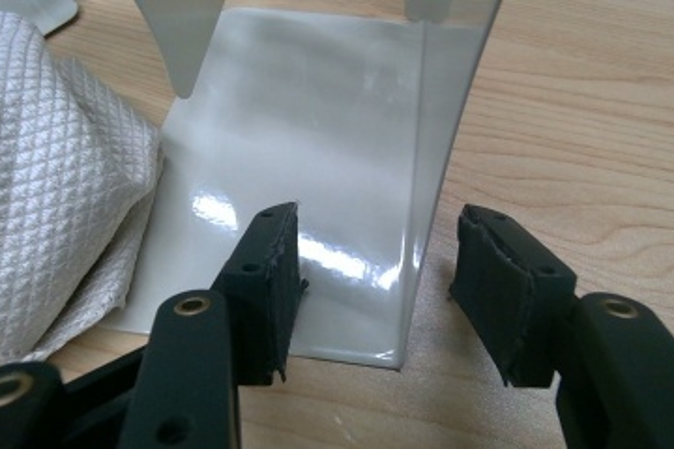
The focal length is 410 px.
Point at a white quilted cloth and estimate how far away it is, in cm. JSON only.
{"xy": [55, 159], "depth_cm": 9.0}
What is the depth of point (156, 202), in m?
0.12
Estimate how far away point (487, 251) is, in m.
0.08
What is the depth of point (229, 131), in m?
0.14
